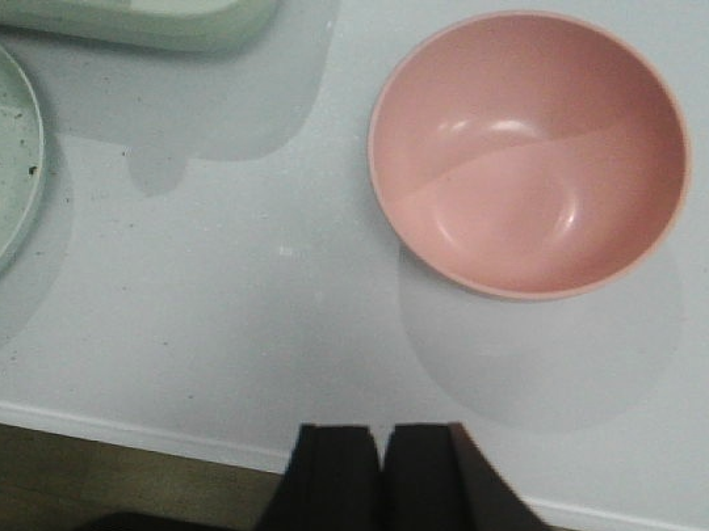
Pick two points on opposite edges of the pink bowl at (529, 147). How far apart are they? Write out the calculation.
True span ≈ 13.4 cm
Opposite edges: (369, 155), (687, 155)
Apparent span = 687 - 369 = 318 px
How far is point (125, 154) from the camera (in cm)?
34.7
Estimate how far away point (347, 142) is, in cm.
34.6
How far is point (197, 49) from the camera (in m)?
0.309
